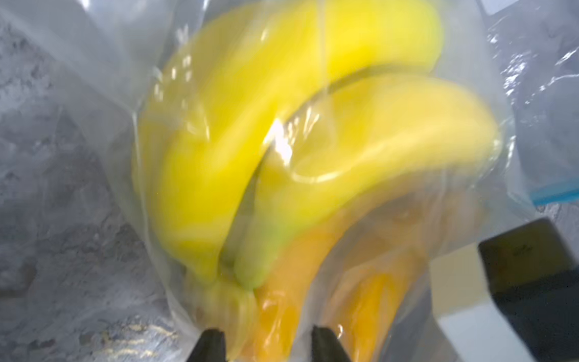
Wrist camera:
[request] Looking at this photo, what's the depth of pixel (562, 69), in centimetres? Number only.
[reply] 22.9
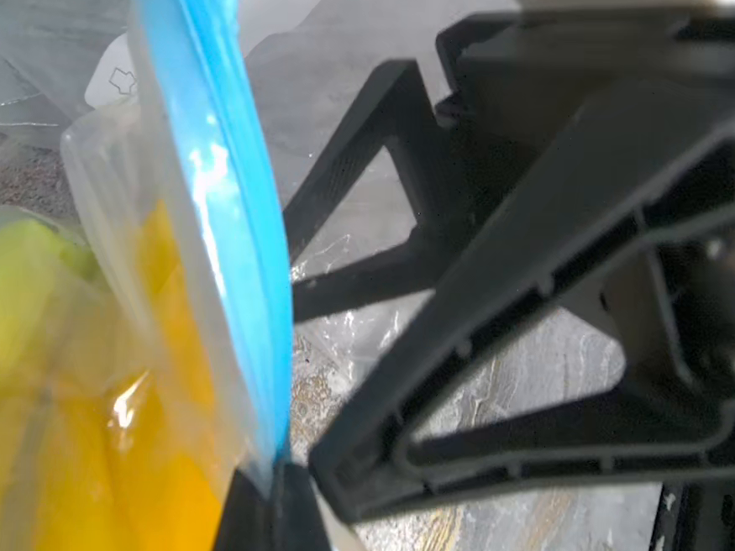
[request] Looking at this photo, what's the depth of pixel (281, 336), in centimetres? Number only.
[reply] 8.8
